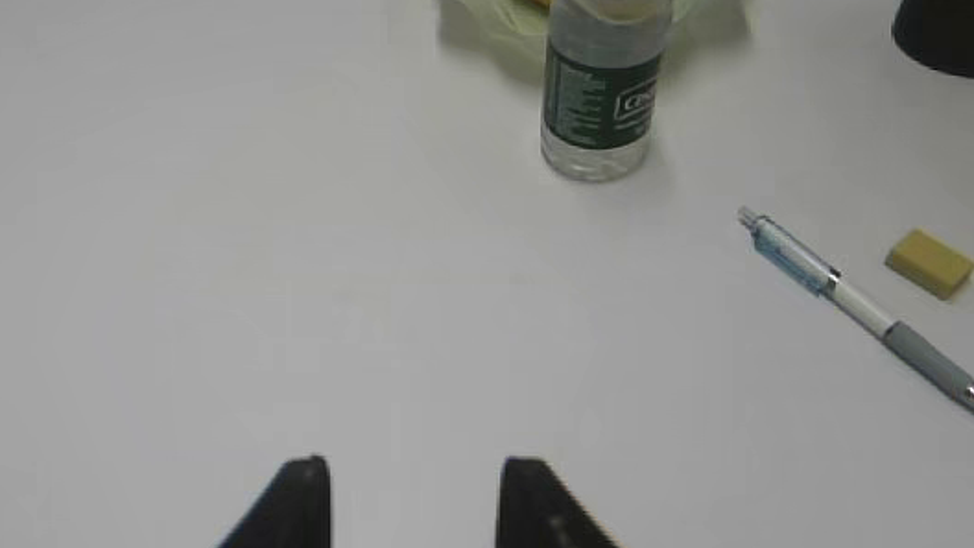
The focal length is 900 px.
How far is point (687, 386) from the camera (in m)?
0.410
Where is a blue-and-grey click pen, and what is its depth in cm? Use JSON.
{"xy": [773, 240], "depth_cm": 45.5}
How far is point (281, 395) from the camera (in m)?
0.419
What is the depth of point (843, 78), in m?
0.545
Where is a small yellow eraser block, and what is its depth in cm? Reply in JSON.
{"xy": [934, 266], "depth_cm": 43.5}
